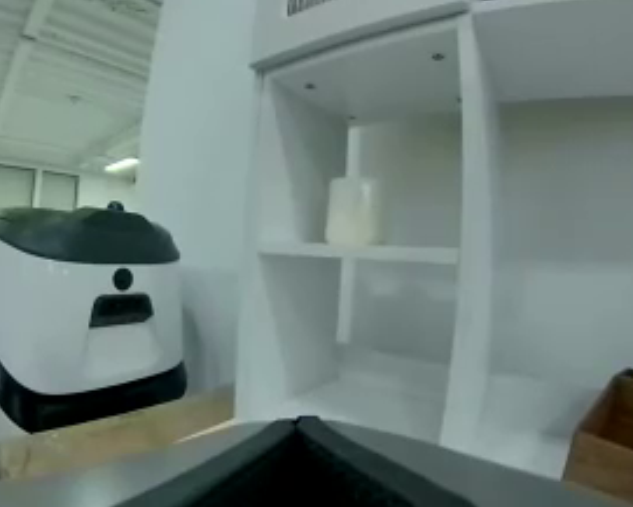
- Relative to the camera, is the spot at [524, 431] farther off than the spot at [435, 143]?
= no
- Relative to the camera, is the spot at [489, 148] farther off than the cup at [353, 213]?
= no
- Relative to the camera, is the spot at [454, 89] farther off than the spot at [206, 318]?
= no
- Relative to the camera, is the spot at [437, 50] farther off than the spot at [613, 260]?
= no
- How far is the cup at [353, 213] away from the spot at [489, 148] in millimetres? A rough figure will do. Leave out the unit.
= 182
